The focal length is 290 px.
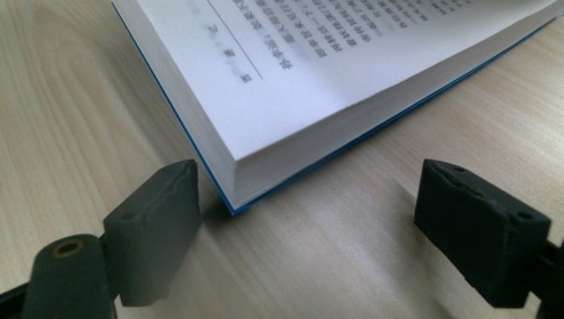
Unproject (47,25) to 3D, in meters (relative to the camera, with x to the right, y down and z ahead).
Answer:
(-0.129, -0.073, 0.158)

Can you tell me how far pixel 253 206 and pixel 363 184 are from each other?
1.70 inches

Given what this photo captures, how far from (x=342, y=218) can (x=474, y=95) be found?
0.290ft

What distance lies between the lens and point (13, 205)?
108 mm

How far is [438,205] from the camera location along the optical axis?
81mm

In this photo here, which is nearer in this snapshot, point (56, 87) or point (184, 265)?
point (184, 265)

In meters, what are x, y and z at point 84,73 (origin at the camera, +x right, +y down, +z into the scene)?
(-0.097, -0.042, 0.141)

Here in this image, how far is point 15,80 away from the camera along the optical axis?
139 mm

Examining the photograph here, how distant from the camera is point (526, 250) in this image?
6.0cm

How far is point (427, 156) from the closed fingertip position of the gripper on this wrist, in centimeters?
5.2

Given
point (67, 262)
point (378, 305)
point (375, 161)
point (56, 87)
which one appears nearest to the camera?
point (67, 262)

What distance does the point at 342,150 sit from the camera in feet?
0.368

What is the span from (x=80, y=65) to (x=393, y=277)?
0.557 feet

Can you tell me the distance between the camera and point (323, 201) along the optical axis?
0.109m

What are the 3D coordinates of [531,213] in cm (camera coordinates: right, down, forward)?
(5.3, 1.1, 6.1)

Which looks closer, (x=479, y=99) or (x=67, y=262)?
(x=67, y=262)

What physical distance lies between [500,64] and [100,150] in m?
0.190

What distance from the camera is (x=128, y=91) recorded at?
136 mm

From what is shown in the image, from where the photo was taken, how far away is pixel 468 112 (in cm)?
12.8

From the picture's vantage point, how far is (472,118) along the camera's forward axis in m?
0.126

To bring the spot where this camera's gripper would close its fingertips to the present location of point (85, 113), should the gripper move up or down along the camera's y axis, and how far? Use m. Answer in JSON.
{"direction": "up", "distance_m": 0.027}

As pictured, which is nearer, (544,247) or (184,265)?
(544,247)

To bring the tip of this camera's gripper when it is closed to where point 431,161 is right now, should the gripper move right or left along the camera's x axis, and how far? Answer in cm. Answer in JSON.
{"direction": "right", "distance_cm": 3.6}

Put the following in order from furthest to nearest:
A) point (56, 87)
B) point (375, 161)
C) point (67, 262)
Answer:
point (56, 87) → point (375, 161) → point (67, 262)

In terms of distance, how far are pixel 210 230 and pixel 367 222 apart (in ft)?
0.186

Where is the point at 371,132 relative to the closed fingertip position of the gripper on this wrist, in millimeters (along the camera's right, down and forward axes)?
(28, -17, 5)
